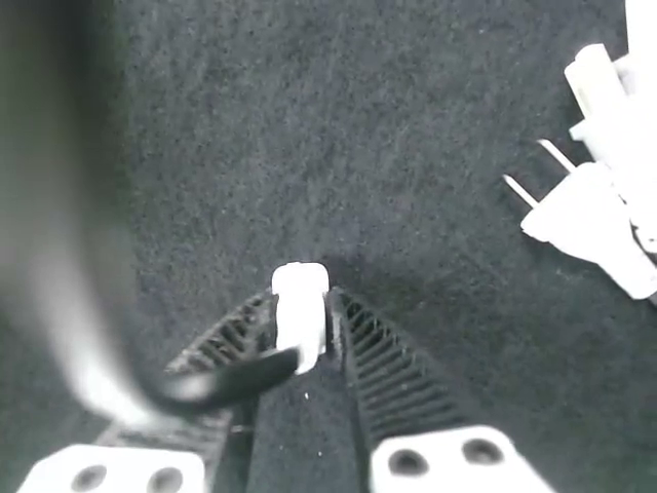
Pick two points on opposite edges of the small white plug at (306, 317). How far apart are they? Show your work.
True size ≈ 1.3 cm
Opposite edges: (276, 317), (324, 317)
Size in the image = 324 - 276 = 48 px
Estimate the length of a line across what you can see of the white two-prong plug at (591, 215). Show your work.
True size ≈ 2.2 cm
Opposite edges: (568, 254), (612, 180)
Size in the image = √((612 - 568)² + (254 - 180)²) = 86 px
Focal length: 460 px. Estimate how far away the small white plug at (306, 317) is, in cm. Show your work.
Depth = focal length · true size / size in the image = 460 · 1.3 / 48 = 12.5 cm
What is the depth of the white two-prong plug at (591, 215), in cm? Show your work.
Depth = focal length · true size / size in the image = 460 · 2.2 / 86 = 11.8 cm
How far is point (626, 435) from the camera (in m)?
0.14
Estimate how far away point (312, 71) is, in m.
0.13
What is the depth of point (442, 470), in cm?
7.2
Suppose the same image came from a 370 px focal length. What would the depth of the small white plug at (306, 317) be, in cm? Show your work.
Depth = focal length · true size / size in the image = 370 · 1.3 / 48 = 10.0 cm
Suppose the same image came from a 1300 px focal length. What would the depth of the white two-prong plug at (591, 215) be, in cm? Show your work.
Depth = focal length · true size / size in the image = 1300 · 2.2 / 86 = 33.3 cm
